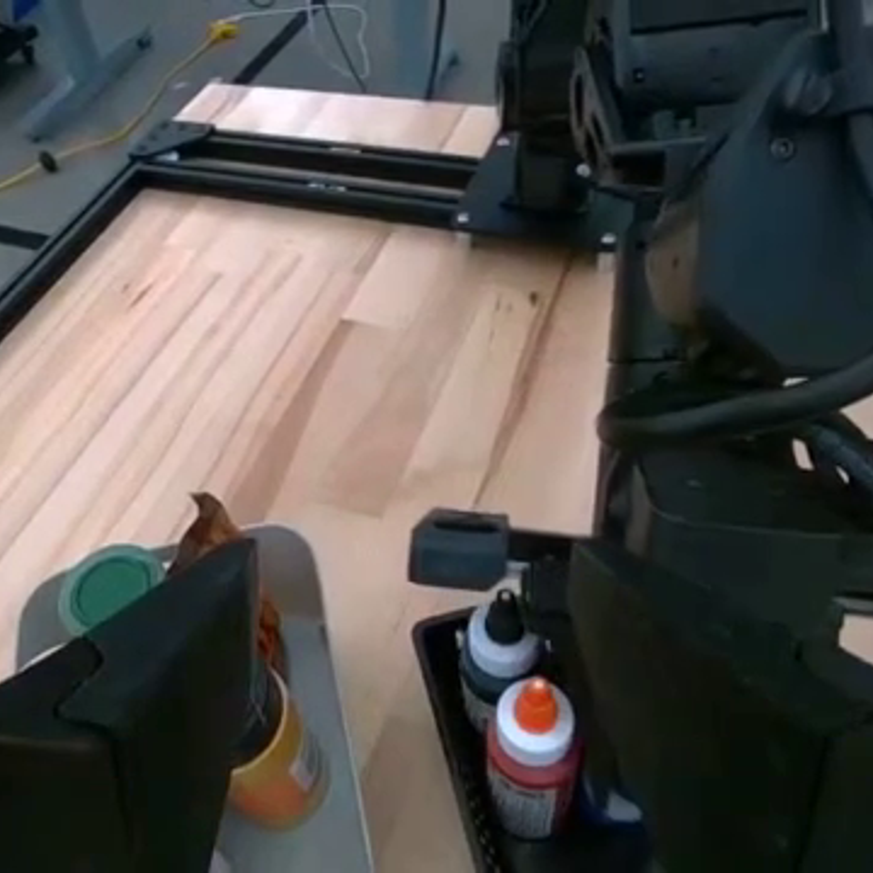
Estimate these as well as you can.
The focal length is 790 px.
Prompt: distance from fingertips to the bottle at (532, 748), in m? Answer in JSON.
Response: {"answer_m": 0.191}

